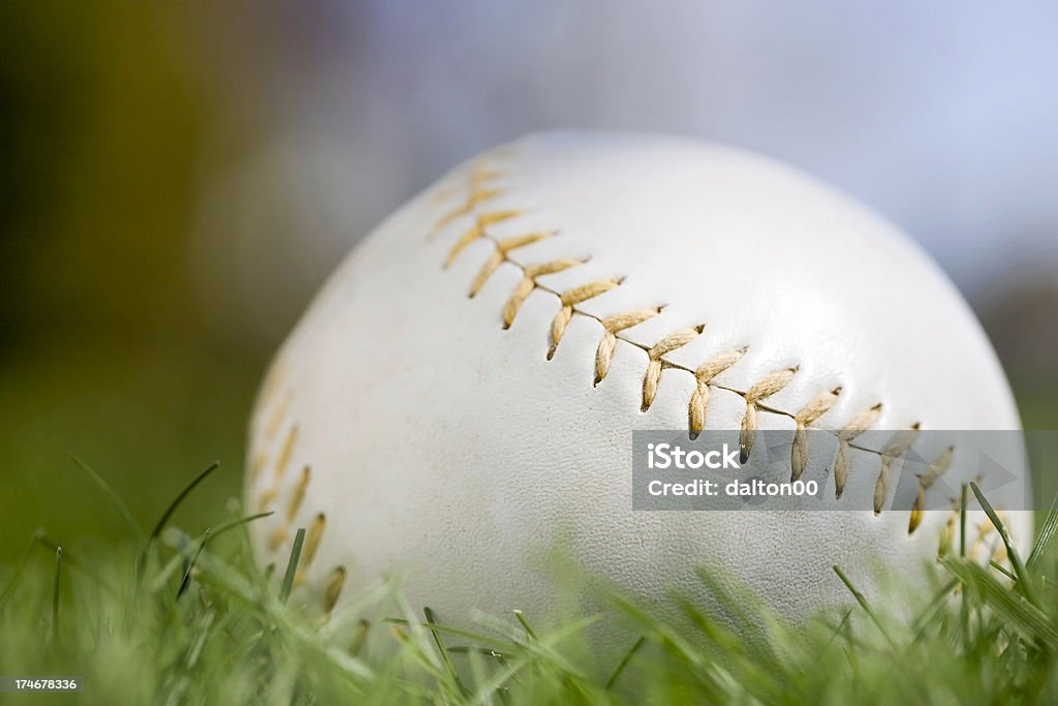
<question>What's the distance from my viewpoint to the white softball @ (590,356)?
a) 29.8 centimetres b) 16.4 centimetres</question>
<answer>b</answer>
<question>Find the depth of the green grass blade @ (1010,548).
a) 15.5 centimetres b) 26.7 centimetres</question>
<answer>a</answer>
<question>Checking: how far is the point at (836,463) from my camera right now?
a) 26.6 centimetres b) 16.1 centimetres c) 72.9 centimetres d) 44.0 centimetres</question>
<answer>b</answer>
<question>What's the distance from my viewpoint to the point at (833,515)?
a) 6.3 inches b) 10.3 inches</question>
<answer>a</answer>
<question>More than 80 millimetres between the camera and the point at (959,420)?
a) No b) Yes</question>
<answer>b</answer>
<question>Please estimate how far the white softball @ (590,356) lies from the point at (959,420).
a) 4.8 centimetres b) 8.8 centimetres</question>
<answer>a</answer>
